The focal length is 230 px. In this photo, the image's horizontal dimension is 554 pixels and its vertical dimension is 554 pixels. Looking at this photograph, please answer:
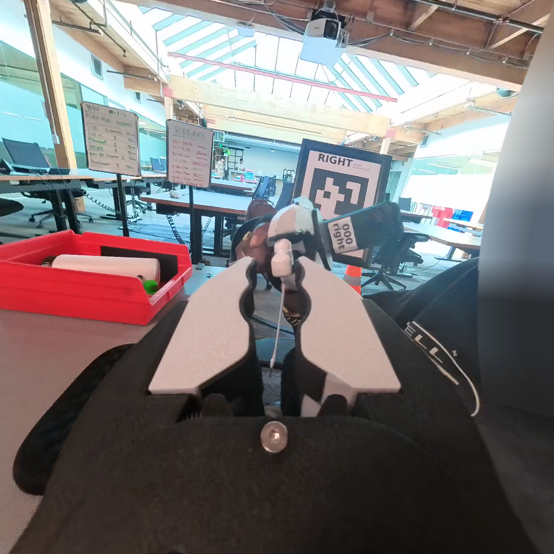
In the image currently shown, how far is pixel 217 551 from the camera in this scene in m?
0.036

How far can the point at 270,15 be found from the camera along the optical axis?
311.4 centimetres

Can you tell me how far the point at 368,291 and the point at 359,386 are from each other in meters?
2.646

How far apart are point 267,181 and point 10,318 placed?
409.0 centimetres

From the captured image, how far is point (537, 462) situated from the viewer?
0.549 ft

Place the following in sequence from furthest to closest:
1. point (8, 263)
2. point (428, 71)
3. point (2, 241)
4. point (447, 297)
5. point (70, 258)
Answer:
1. point (428, 71)
2. point (2, 241)
3. point (70, 258)
4. point (8, 263)
5. point (447, 297)

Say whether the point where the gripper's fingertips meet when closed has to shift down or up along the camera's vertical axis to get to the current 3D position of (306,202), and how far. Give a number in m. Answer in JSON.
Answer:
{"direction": "up", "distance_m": 0.063}

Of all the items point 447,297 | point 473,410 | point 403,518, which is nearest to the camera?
point 403,518

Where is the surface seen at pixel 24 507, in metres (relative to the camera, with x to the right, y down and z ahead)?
(-0.210, 0.192, 0.193)

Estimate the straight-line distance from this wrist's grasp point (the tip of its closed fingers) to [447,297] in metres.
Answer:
0.262

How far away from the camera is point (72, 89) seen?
451.2 centimetres

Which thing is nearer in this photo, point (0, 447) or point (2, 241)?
point (0, 447)

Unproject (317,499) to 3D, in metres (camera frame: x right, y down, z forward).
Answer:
(0.007, 0.039, 0.041)

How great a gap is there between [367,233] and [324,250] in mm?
57

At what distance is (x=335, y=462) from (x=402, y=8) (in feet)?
16.427

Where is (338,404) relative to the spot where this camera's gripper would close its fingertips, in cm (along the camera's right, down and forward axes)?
(1.6, 4.2, -8.5)

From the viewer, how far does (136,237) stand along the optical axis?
10.569ft

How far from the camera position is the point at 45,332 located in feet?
1.245

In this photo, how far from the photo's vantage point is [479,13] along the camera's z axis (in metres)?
2.698

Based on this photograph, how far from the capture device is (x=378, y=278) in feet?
8.409

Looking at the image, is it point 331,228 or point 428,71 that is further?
point 428,71

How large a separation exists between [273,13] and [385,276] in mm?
3668

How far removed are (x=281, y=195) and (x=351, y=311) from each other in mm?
2418

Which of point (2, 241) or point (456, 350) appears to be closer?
point (456, 350)

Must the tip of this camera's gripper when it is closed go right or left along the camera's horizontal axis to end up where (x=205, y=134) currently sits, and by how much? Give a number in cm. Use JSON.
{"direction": "left", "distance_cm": 41.1}

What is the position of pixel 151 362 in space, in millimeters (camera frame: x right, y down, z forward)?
(-38, 25, 69)

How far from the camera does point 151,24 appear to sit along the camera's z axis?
4.269 m
